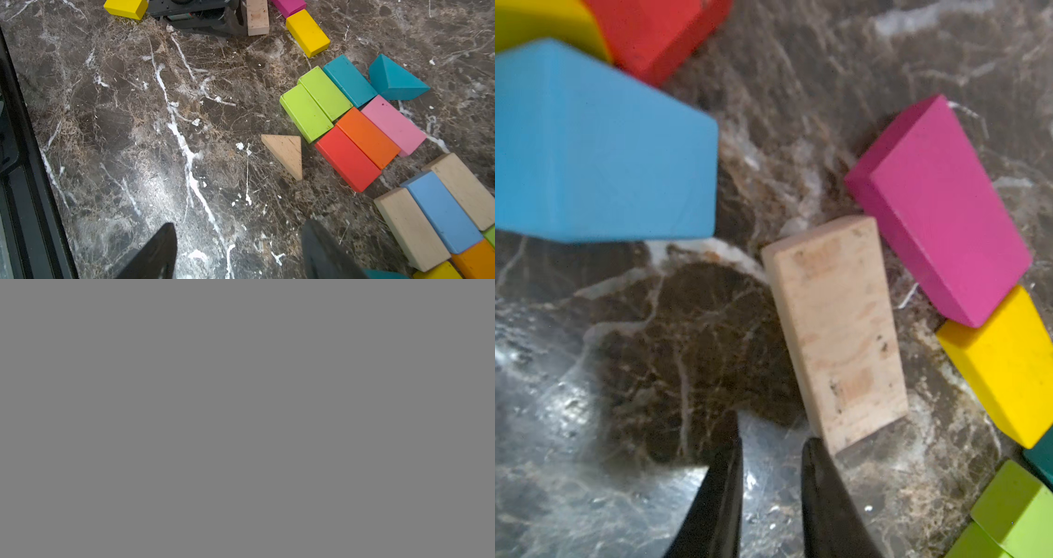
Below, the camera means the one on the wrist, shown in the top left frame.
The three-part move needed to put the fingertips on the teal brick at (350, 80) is 12.5 centimeters to the right, 2.3 centimeters up and 16.1 centimeters forward.
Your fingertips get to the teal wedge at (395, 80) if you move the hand 16.1 centimeters to the right, 2.9 centimeters up and 14.0 centimeters forward.
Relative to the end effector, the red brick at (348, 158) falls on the right.
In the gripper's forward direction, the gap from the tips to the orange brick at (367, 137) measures 11.5 centimeters.
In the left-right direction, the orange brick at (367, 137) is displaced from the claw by 13.2 centimeters to the right.
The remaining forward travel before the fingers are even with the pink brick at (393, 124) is 12.2 centimeters.
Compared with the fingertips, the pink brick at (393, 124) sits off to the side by 16.0 centimeters to the right.
